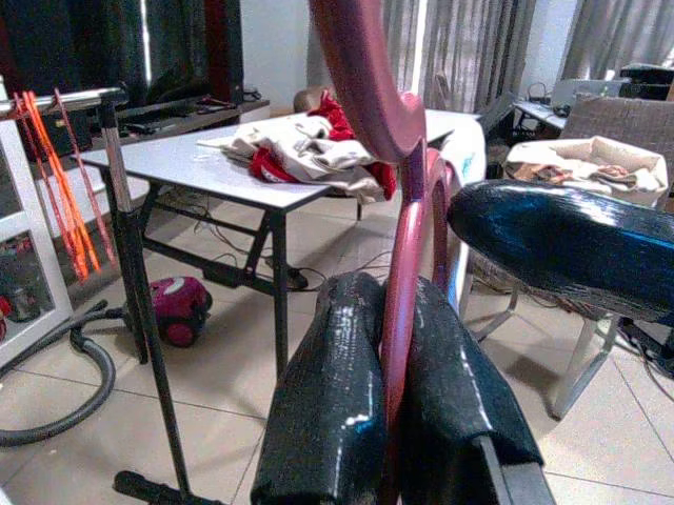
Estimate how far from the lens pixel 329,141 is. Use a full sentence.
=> From the viewpoint of this photo, pixel 329,141 is 938 mm away.
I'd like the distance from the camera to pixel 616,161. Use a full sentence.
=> The z-distance from the camera to pixel 616,161 is 1130 mm.
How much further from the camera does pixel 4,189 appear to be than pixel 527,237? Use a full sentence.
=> Relative to the camera, pixel 4,189 is deeper than pixel 527,237 by 1014 mm.
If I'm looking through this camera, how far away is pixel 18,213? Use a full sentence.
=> Pixel 18,213 lies at roughly 1134 mm from the camera.
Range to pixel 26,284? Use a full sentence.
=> Pixel 26,284 is at a depth of 1226 mm.
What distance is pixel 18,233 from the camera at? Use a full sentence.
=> The picture puts pixel 18,233 at a depth of 1141 mm.
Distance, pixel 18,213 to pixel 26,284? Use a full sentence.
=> Pixel 26,284 lies at a distance from pixel 18,213 of about 224 mm.
